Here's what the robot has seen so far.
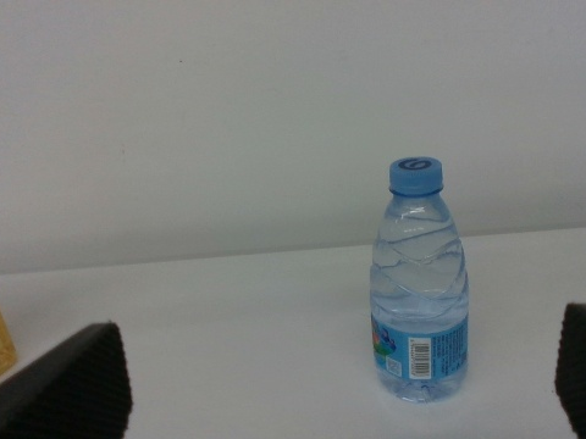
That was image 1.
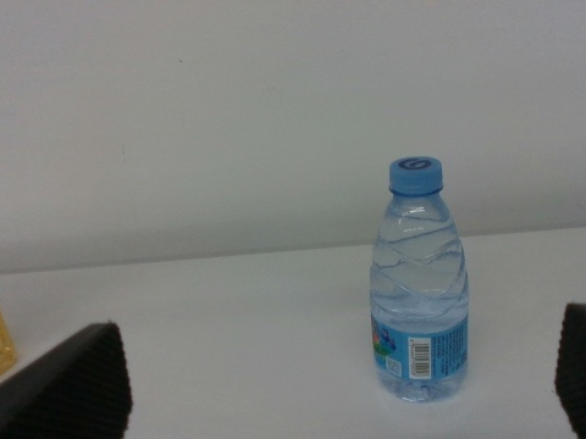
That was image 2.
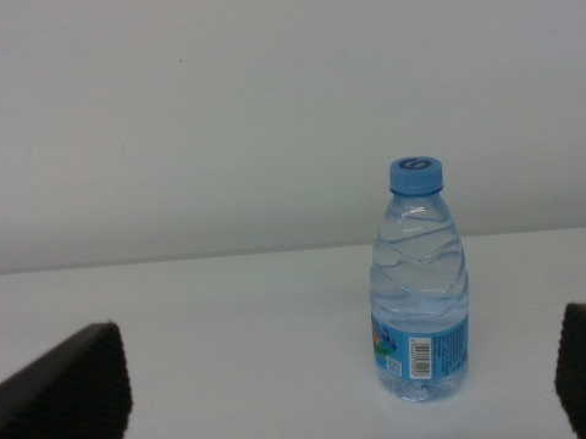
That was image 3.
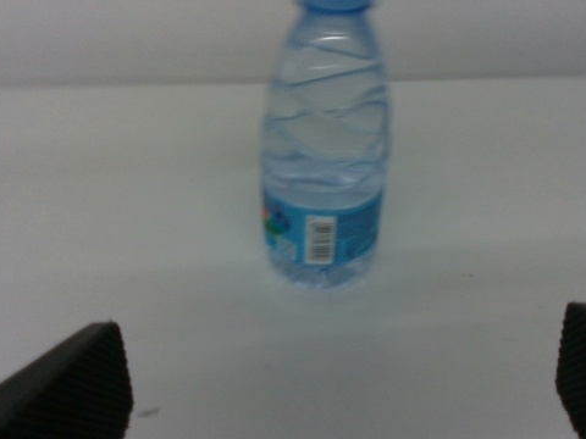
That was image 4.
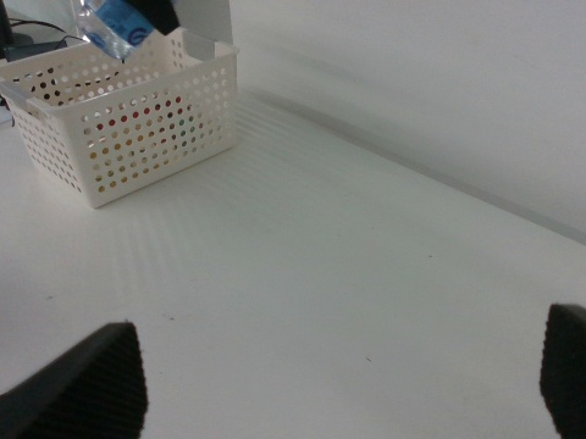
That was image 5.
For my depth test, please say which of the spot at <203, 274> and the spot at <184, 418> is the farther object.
spot at <203, 274>

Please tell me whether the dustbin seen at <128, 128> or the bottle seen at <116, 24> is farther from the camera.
dustbin

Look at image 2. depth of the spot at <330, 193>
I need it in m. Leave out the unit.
0.636

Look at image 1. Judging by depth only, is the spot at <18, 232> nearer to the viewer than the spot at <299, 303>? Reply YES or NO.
NO.

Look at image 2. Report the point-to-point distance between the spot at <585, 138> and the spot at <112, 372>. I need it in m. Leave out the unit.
0.609

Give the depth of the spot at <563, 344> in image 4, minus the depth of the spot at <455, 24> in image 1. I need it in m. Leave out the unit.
-0.438

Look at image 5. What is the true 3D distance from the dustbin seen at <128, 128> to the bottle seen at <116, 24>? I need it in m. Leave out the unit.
0.167

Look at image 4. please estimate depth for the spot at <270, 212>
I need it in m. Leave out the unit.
0.273

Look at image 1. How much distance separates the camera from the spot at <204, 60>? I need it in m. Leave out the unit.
0.579

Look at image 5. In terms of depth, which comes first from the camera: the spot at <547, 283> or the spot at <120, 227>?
spot at <547, 283>

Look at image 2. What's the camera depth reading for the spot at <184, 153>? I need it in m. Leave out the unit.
0.623

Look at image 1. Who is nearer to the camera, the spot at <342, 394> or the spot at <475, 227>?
spot at <342, 394>

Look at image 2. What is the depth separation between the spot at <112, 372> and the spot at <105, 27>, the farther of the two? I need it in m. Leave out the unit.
0.453

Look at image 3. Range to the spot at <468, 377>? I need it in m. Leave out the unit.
0.390

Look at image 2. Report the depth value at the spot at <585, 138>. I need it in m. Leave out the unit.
0.595

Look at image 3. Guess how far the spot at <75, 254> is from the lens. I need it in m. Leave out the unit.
0.681

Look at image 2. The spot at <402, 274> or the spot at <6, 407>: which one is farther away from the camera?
spot at <402, 274>

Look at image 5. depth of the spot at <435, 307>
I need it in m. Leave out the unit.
0.544

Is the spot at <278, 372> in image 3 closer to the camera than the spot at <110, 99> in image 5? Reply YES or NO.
YES.

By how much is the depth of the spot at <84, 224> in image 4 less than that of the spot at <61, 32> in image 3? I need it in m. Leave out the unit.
0.223

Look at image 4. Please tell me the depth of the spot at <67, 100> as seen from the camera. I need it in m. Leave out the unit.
0.471

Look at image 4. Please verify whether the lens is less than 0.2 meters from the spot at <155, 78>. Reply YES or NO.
NO.

